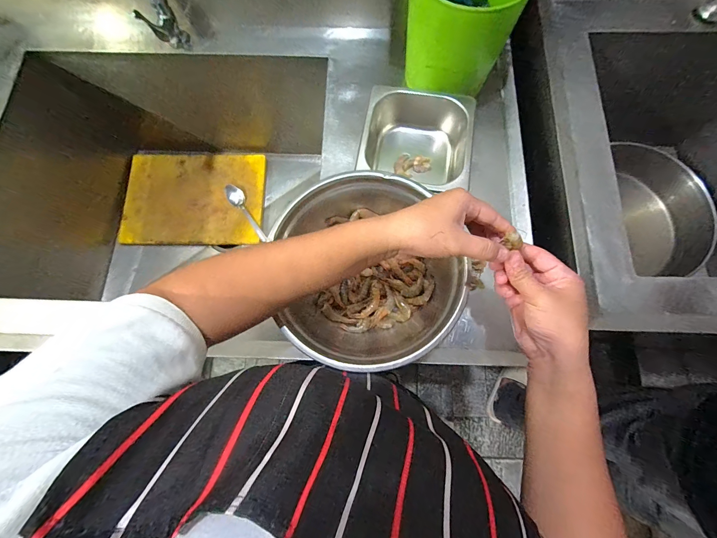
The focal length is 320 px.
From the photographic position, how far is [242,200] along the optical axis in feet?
2.729

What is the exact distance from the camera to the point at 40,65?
0.630 m

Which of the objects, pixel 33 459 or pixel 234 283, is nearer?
pixel 33 459

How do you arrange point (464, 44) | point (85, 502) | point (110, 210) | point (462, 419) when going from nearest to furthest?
point (85, 502)
point (464, 44)
point (110, 210)
point (462, 419)

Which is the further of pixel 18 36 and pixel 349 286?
pixel 18 36

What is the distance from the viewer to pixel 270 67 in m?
0.737

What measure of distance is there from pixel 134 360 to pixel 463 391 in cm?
127.8

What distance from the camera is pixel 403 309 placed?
17.17 inches

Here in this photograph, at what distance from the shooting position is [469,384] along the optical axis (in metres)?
1.274

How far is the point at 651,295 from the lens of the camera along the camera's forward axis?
405mm

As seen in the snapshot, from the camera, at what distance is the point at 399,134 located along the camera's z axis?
547mm

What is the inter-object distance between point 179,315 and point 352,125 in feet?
1.361

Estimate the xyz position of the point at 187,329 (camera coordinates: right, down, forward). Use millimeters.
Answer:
(-132, 47, 252)

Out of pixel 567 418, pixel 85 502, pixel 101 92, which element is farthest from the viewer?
pixel 101 92

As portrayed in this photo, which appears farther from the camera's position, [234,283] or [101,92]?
[101,92]

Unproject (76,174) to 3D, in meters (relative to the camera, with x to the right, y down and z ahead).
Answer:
(-0.680, -0.228, 0.787)

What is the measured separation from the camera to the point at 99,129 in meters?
0.812

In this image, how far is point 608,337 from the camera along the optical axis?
0.764 metres

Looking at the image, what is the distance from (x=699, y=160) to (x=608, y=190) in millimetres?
514

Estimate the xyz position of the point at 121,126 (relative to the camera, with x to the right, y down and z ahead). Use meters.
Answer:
(-0.628, -0.376, 0.858)

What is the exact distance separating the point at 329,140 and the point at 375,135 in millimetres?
80

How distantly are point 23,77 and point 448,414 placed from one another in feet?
4.929

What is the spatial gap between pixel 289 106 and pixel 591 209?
2.338 ft
